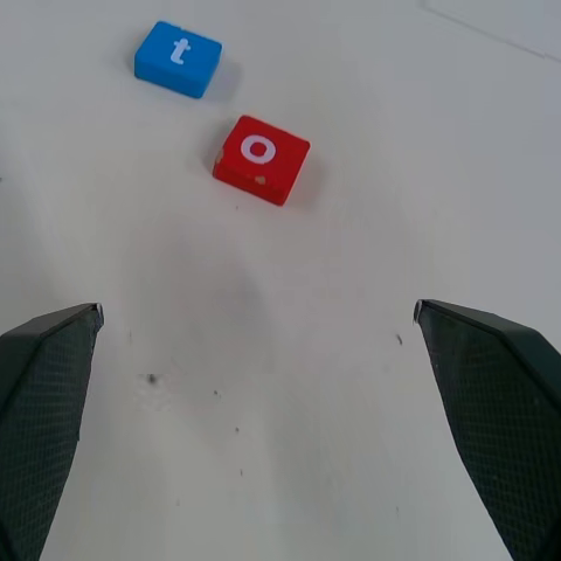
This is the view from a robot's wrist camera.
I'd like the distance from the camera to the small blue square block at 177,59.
Roughly 19.7 cm.
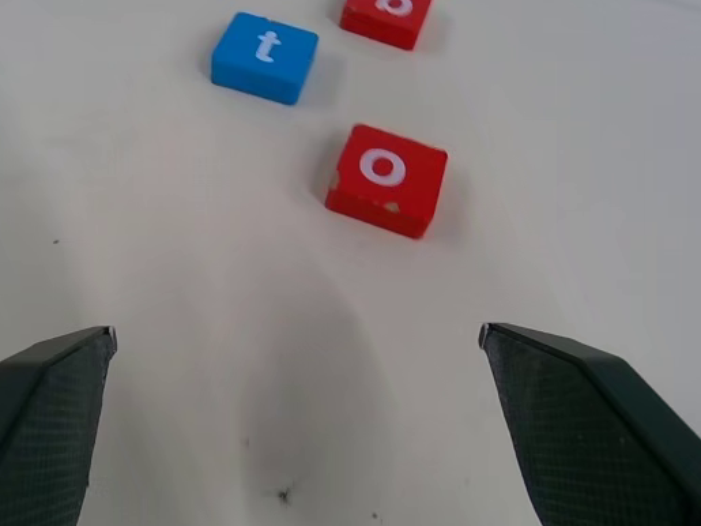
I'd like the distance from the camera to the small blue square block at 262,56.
Roughly 18.5 cm.
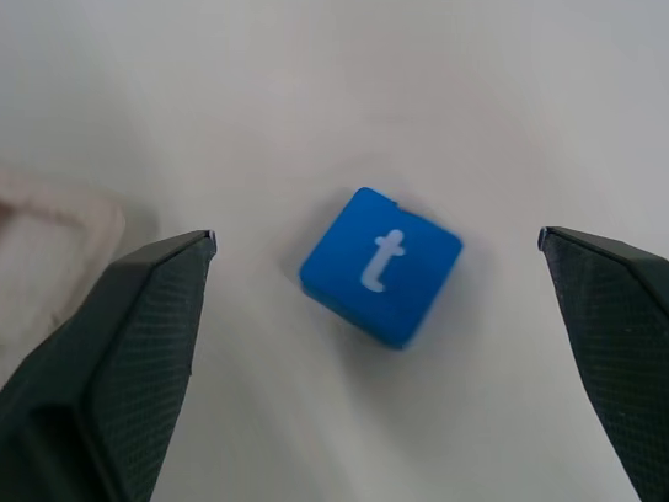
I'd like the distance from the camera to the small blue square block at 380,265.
Roughly 12.4 cm.
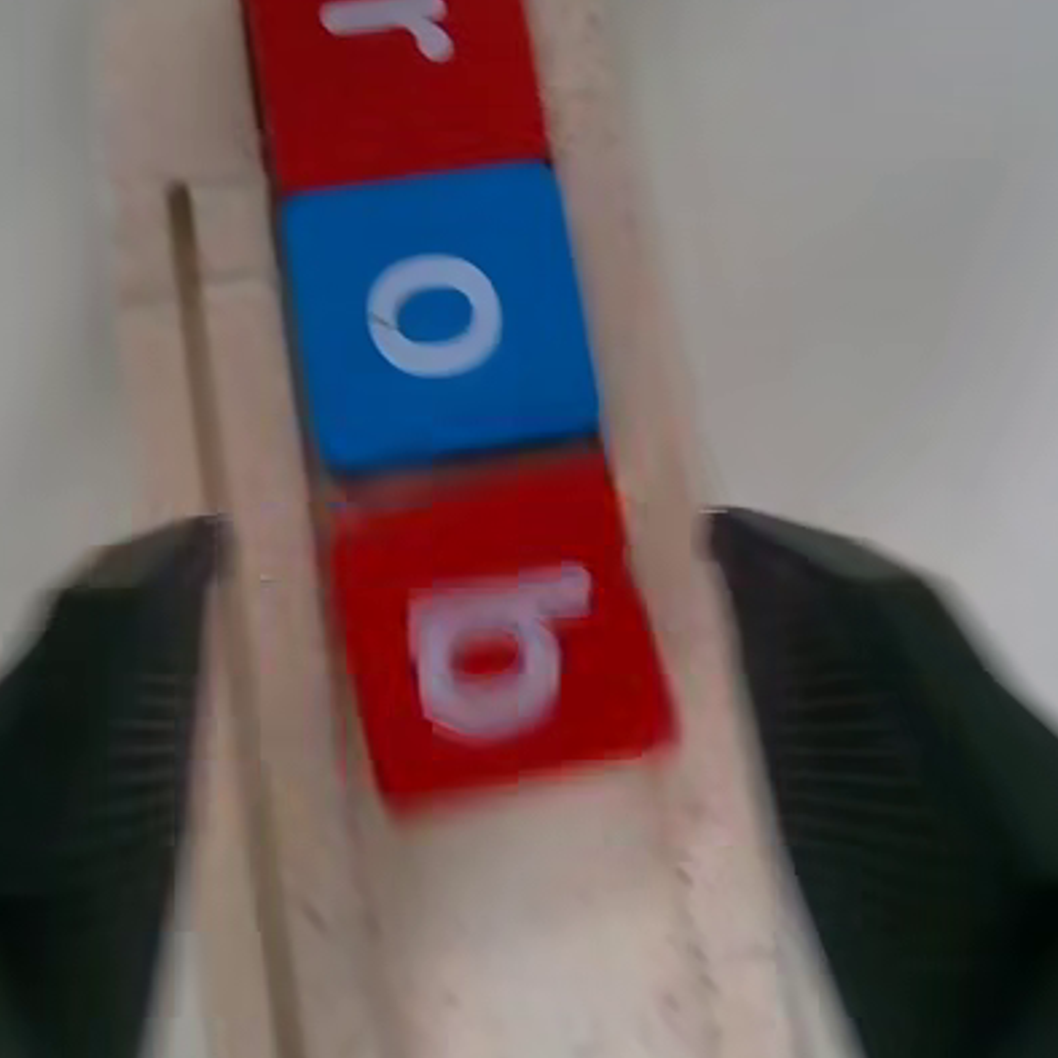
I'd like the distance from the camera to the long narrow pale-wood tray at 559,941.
Roughly 10.5 cm.
